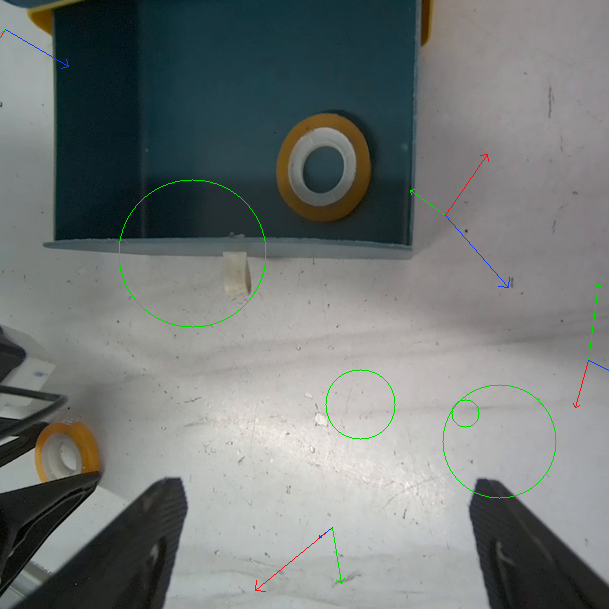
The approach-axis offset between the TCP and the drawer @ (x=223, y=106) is 18.3 centimeters.
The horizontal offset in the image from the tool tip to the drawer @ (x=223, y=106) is 7.0 centimeters to the left.
